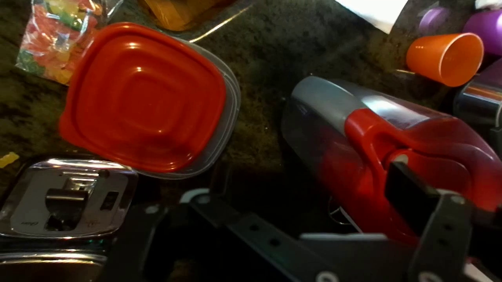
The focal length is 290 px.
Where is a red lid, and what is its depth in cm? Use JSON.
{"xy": [145, 100], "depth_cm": 32.3}
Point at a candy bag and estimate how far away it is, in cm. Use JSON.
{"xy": [65, 22], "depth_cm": 33.4}
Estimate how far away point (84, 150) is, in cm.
41.3
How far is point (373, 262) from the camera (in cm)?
8.5
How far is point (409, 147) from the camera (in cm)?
24.1
